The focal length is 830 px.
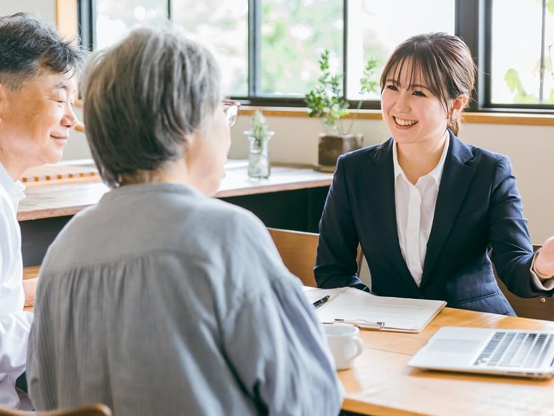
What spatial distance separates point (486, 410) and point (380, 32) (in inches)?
116

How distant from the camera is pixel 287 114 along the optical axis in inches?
163

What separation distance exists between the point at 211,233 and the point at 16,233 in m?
0.68

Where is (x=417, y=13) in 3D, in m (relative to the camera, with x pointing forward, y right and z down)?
(3.80, 0.64, -0.88)

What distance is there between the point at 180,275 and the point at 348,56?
3243mm

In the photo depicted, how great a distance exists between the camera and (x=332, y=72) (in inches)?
165

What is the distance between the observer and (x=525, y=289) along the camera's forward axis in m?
1.93

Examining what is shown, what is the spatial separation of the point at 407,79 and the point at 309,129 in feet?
6.23

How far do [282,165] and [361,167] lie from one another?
6.26 feet

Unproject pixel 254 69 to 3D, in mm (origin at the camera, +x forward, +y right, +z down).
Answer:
(4483, -121, -745)

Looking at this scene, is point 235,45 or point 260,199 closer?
point 260,199

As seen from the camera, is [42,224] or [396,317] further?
[42,224]

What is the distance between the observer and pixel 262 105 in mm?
4437

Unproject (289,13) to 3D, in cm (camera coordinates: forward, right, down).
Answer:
(437, 7, -102)

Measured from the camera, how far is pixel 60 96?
5.62 ft

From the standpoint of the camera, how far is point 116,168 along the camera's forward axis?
3.56ft

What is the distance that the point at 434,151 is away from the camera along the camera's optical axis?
2.19 metres

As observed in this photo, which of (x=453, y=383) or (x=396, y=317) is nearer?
(x=453, y=383)

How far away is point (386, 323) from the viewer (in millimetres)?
1703

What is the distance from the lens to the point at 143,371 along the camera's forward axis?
100 cm

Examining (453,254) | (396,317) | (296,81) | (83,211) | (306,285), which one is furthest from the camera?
(296,81)

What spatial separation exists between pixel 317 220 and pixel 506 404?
2514 millimetres

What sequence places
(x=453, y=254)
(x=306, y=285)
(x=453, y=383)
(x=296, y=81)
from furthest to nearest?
(x=296, y=81) > (x=306, y=285) > (x=453, y=254) > (x=453, y=383)
